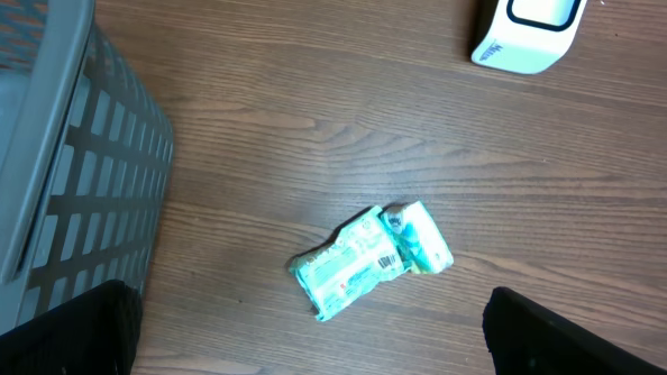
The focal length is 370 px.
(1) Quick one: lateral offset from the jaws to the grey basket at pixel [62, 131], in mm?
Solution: left: 106 mm
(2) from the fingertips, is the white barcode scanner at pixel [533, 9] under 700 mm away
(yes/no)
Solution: yes
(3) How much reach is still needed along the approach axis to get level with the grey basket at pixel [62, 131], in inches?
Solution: around 3.1 in
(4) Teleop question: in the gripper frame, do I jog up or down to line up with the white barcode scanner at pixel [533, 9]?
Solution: up
